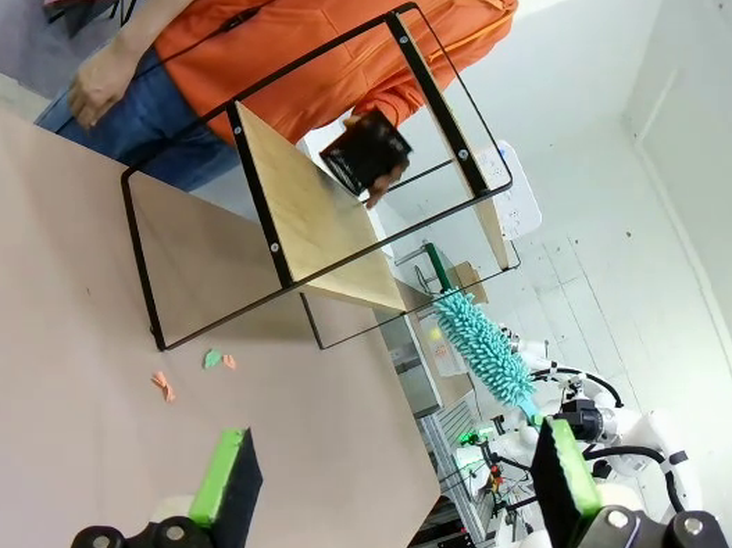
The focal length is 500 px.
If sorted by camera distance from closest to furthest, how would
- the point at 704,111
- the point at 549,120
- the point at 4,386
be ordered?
the point at 4,386 → the point at 704,111 → the point at 549,120

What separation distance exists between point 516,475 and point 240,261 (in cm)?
247.5

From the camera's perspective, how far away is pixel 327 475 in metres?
0.656

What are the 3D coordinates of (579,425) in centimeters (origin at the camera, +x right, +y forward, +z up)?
(46.2, 98.6, -32.4)

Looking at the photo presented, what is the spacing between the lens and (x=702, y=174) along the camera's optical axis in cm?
263.8

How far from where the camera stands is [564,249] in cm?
371.4

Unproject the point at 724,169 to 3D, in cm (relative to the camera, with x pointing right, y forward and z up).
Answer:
(205.7, 234.3, 62.7)

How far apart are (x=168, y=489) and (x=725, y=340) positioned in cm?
399.0

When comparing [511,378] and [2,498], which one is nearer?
[2,498]

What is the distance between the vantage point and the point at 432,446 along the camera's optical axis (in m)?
1.979

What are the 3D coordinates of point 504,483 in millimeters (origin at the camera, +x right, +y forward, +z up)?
(749, 2484, -1129)

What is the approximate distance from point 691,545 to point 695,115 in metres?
3.143

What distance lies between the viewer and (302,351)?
762 mm

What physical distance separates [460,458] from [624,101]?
281.3cm

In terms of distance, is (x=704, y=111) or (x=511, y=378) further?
(x=704, y=111)

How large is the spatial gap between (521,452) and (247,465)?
2.048 metres

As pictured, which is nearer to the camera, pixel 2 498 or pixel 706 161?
pixel 2 498

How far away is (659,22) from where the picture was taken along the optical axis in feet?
7.348

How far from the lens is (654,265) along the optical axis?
135.99 inches

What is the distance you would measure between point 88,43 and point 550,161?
3.364m

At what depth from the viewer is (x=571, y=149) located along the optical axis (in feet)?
12.361

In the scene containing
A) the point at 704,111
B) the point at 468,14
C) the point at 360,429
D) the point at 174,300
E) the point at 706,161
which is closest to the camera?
the point at 174,300

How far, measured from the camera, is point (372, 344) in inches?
43.57
